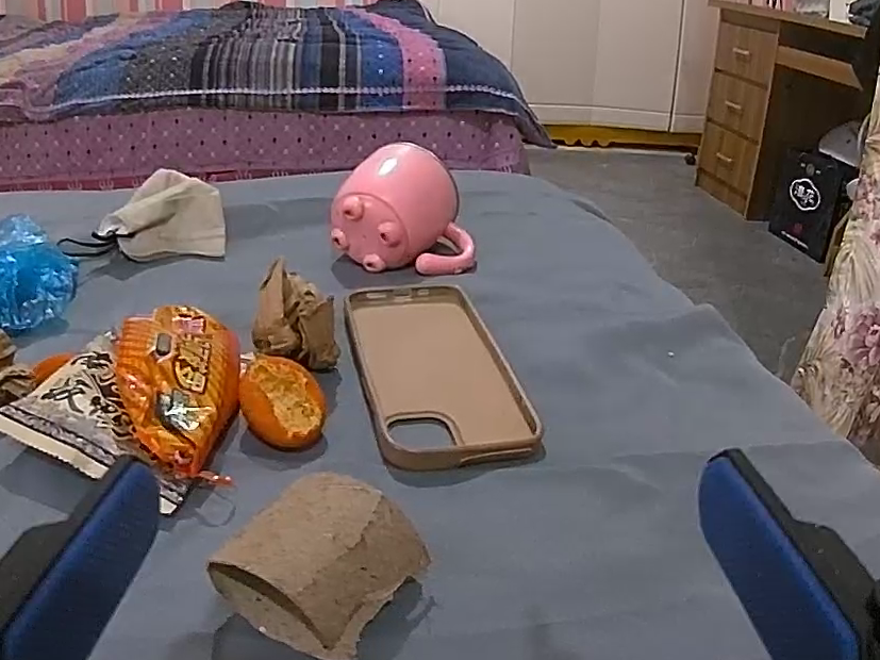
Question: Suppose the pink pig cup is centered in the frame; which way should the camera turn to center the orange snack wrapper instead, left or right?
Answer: left

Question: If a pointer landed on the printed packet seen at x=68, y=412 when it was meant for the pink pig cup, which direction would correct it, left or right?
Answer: right

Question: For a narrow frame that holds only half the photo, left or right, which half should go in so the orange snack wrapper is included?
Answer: left

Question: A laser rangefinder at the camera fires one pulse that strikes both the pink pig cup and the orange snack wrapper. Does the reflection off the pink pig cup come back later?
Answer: yes

